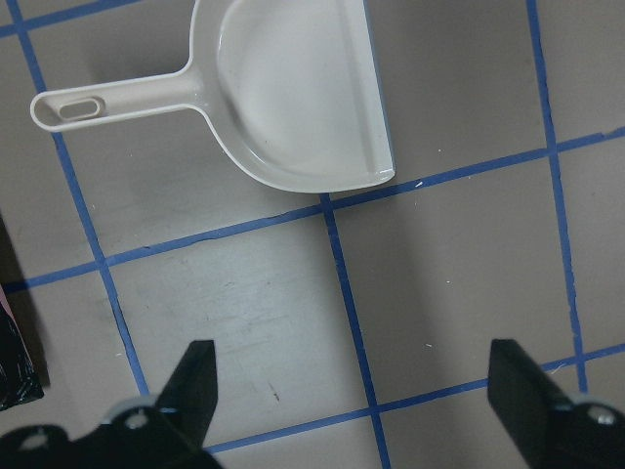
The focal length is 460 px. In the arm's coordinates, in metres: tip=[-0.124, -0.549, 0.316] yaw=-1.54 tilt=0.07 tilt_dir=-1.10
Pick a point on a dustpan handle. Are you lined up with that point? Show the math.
Dustpan handle: pixel (85, 106)
Going straight down, the gripper lands at: (318, 218)
Error right in the picture ≈ -0.185 m
Error up in the picture ≈ 0.105 m
Picture right, in the arm's axes = (cos(yaw), sin(yaw)) = (cos(-1.54), sin(-1.54)) = (0.031, -1.000)
Picture up, in the arm's axes = (-sin(yaw), cos(yaw)) = (1.000, 0.031)
Move = error right * picture right + error up * picture up = -0.185 * (0.031, -1.000) + 0.105 * (1.000, 0.031) = (0.099, 0.188) m
Target = tip + move = (-0.124, -0.549) + (0.099, 0.188) = (-0.025, -0.361) m
Length of the move = sqrt(0.099^2 + 0.188^2) = 0.212 m
Lined up (within 0.02 m)? 0.212 >= 0.02, so no
